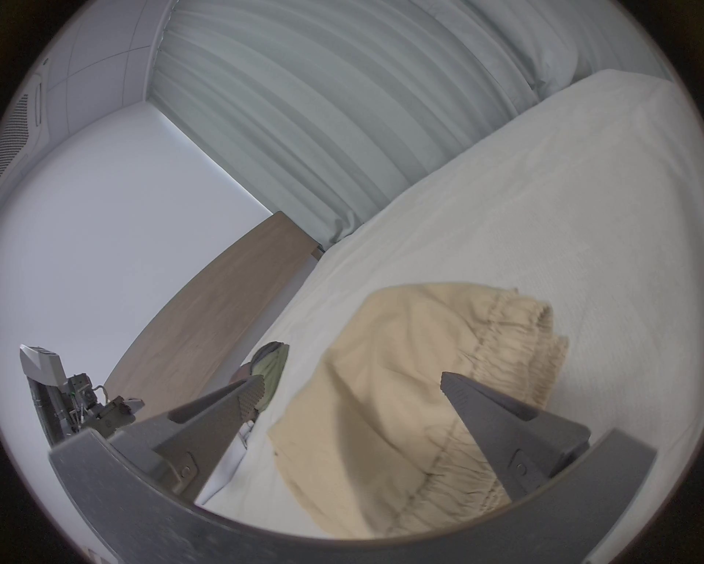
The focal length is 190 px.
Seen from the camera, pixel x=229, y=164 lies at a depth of 42.6 inches.
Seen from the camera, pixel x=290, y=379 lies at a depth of 13.8 inches.
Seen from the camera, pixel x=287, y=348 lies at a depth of 19.3 inches.
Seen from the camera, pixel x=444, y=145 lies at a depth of 27.1 inches.
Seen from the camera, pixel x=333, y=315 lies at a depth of 16.4 inches.
